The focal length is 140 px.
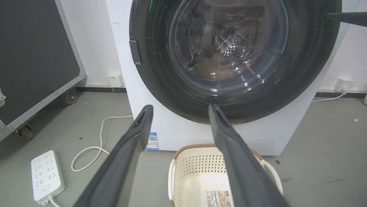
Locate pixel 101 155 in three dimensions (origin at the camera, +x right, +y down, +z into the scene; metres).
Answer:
(-0.389, 0.263, 0.659)

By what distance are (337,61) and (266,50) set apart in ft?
3.056

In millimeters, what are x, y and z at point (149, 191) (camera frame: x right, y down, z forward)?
(-125, 345, 521)

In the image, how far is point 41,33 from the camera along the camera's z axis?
2.393 feet

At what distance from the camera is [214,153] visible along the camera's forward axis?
0.517 metres

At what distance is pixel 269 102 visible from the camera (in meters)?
0.406

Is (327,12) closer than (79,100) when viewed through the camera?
Yes

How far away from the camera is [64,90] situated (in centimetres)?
90.6

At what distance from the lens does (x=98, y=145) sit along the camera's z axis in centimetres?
70.5

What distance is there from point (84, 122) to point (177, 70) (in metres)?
0.768

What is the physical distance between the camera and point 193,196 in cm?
49.8

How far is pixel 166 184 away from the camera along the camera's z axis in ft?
1.772

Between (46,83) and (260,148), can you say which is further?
(46,83)

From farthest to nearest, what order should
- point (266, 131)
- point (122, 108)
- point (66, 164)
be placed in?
1. point (122, 108)
2. point (66, 164)
3. point (266, 131)

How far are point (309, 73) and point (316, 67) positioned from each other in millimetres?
19

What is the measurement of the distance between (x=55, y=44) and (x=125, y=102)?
0.548 meters

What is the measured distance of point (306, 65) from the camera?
338 millimetres

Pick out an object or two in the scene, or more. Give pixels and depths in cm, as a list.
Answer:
- black wheeled case [34,58]: 70.1 cm
- door [229,58]: 42.8 cm
